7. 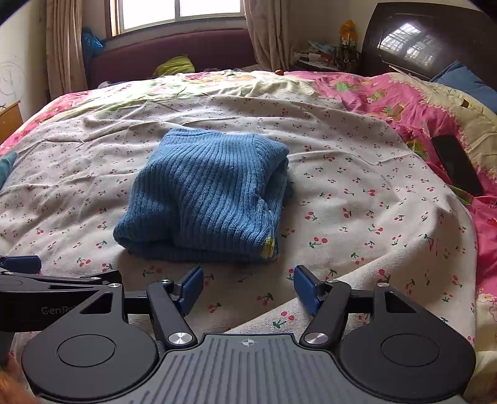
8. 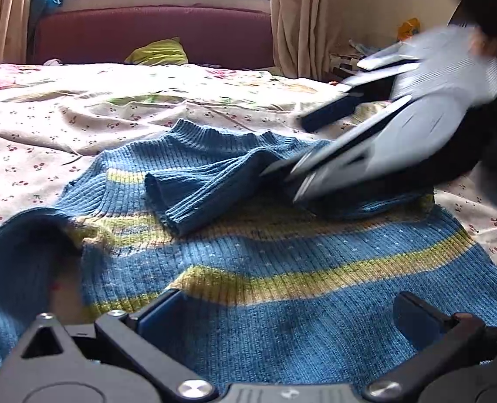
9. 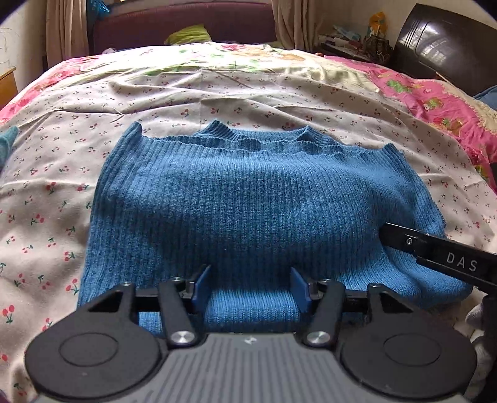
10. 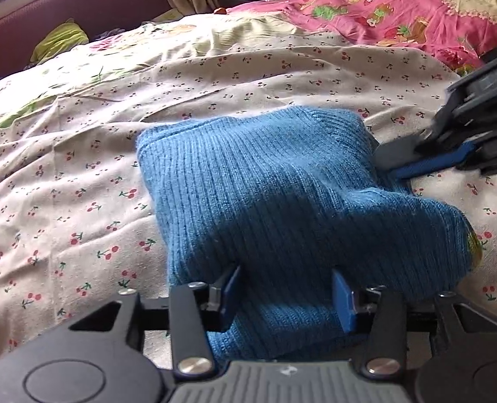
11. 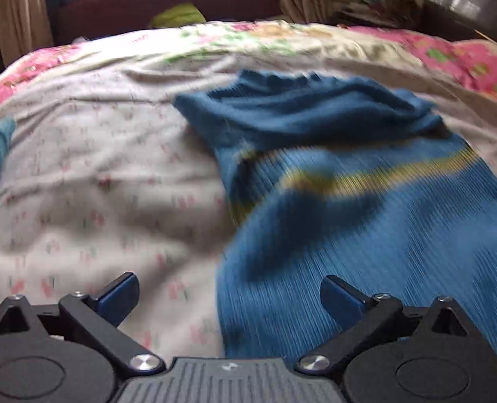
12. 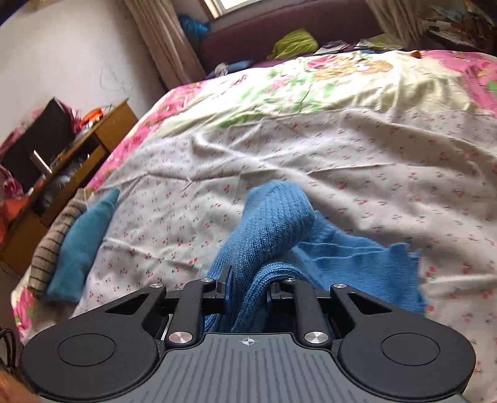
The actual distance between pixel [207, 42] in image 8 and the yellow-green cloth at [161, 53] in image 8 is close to 32.9 cm.
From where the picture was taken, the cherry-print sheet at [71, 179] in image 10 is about 30.8 cm away.
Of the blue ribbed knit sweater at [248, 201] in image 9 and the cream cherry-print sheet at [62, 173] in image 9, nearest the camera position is the blue ribbed knit sweater.
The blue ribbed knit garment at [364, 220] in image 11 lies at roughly 21.2 cm from the camera.
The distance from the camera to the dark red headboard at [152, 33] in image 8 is 179.3 cm.
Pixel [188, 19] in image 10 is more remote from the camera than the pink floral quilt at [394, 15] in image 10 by 31.9 cm.
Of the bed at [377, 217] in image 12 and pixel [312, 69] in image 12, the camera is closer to the bed at [377, 217] in image 12.
